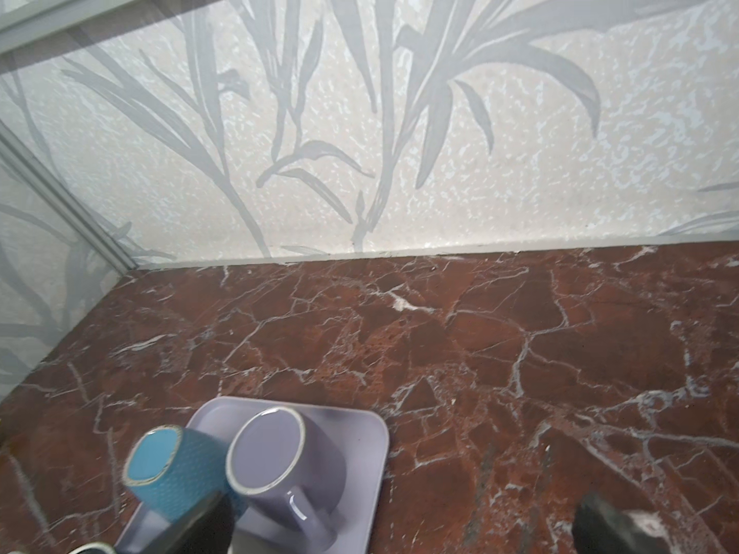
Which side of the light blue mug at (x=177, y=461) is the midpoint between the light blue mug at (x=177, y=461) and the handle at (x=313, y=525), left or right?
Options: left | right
right
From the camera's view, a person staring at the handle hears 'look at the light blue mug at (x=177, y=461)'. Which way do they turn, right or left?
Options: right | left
left
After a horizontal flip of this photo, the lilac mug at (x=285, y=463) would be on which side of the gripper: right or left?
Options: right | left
right
